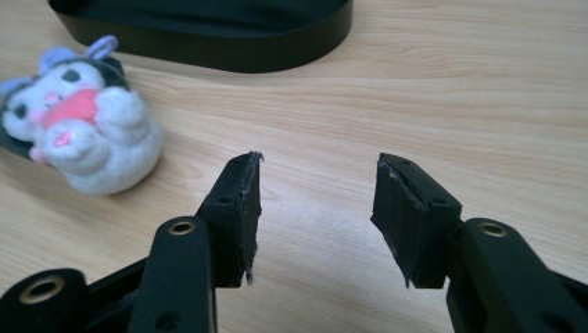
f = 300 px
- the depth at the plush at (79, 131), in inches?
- 5.4 in or so.
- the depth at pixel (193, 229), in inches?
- 2.7 in or so.
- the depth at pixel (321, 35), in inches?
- 8.7 in or so.
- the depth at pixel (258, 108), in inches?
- 8.2 in or so.
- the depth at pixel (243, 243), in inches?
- 3.0 in or so.
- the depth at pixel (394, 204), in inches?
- 3.5 in or so.
